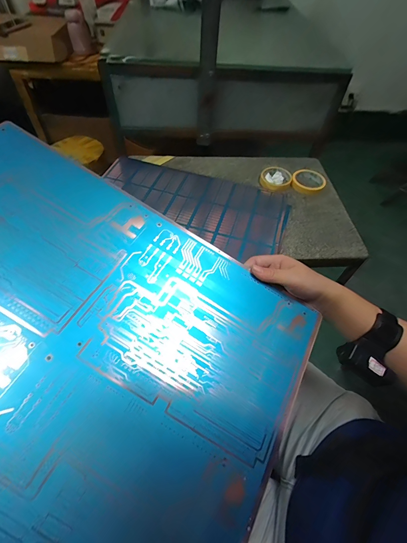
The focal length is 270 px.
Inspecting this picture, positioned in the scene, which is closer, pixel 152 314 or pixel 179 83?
pixel 152 314

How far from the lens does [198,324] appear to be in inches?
12.74

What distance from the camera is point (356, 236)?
684mm

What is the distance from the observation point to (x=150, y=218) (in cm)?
36.6

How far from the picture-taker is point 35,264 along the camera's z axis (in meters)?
0.31

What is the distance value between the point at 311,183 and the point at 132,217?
25.22 inches

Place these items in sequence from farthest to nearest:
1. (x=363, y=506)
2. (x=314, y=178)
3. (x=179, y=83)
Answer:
(x=314, y=178), (x=179, y=83), (x=363, y=506)

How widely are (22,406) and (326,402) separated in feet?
1.47

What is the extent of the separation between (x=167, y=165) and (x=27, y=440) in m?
0.73

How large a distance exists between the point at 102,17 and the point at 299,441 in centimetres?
160.0

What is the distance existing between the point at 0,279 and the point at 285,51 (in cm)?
106.6

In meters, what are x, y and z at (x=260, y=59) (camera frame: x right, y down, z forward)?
(0.211, -0.782, 1.005)

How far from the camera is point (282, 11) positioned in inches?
35.54

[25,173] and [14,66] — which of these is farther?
[14,66]

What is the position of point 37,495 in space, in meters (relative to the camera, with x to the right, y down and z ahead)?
(-0.139, 0.188, 0.228)

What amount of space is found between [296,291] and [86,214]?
0.954 ft

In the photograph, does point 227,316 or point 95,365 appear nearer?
point 95,365

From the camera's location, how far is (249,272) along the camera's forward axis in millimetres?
367

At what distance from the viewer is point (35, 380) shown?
0.860 feet

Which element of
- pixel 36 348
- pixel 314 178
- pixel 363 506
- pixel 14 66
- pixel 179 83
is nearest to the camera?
pixel 36 348

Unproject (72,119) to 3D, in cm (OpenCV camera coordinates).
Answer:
(-59.1, -68.3, 122.4)

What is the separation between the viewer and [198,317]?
1.073 ft

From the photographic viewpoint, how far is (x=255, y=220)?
0.68 meters
